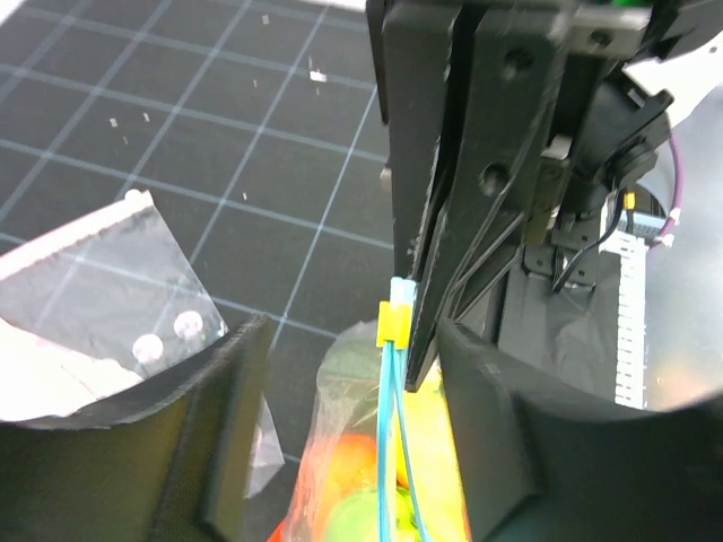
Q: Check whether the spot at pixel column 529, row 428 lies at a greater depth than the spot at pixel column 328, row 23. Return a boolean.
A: false
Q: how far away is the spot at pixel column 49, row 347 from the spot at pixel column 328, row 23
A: It's about 50.7 cm.
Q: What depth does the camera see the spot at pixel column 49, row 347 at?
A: 38.6 cm from the camera.
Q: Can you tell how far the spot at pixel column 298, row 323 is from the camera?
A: About 40.7 cm.
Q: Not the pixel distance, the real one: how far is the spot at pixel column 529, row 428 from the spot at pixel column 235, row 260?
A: The distance is about 39.7 cm.
